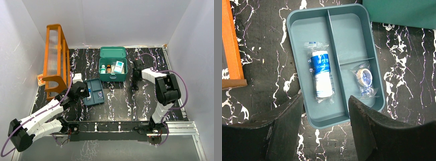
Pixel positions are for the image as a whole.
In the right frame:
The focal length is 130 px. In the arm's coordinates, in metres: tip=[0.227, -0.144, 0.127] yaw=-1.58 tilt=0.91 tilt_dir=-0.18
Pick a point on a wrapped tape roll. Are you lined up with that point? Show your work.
Wrapped tape roll: pixel (365, 78)
Going straight down, the gripper lands at: (315, 92)
Gap right in the image ≈ 0.100 m
Gap up in the image ≈ 0.028 m
Image right, in the arm's axes = (cos(yaw), sin(yaw)) = (cos(-1.58), sin(-1.58)) = (-0.009, -1.000)
Image up, in the arm's axes = (-sin(yaw), cos(yaw)) = (1.000, -0.009)
Move = gap right × image right + gap up × image up = 0.100 × (-0.009, -1.000) + 0.028 × (1.000, -0.009) = (0.027, -0.100) m
New position = tip + move = (0.227, -0.144) + (0.027, -0.100) = (0.254, -0.244) m
Length of the move = √(0.027² + (-0.100)²) = 0.104 m
Lined up (within 0.02 m)? 0.104 ≥ 0.02, so no
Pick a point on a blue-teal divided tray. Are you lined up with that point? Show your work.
Blue-teal divided tray: pixel (329, 121)
Going straight down, the gripper lands at: (315, 92)
Gap right in the image ≈ 0.028 m
Gap up in the image ≈ -0.056 m
Image right, in the arm's axes = (cos(yaw), sin(yaw)) = (cos(-1.58), sin(-1.58)) = (-0.009, -1.000)
Image up, in the arm's axes = (-sin(yaw), cos(yaw)) = (1.000, -0.009)
Move = gap right × image right + gap up × image up = 0.028 × (-0.009, -1.000) + (-0.056) × (1.000, -0.009) = (-0.056, -0.027) m
New position = tip + move = (0.227, -0.144) + (-0.056, -0.027) = (0.171, -0.171) m
Length of the move = √((-0.056)² + (-0.027)²) = 0.062 m
Lined up (within 0.02 m)? 0.062 ≥ 0.02, so no
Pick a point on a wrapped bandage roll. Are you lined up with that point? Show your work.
Wrapped bandage roll: pixel (321, 75)
Going straight down, the gripper lands at: (315, 92)
Gap right in the image ≈ 0.010 m
Gap up in the image ≈ 0.031 m
Image right, in the arm's axes = (cos(yaw), sin(yaw)) = (cos(-1.58), sin(-1.58)) = (-0.009, -1.000)
Image up, in the arm's axes = (-sin(yaw), cos(yaw)) = (1.000, -0.009)
Move = gap right × image right + gap up × image up = 0.010 × (-0.009, -1.000) + 0.031 × (1.000, -0.009) = (0.031, -0.010) m
New position = tip + move = (0.227, -0.144) + (0.031, -0.010) = (0.258, -0.154) m
Length of the move = √(0.031² + (-0.010)²) = 0.033 m
Lined up (within 0.02 m)? 0.033 ≥ 0.02, so no
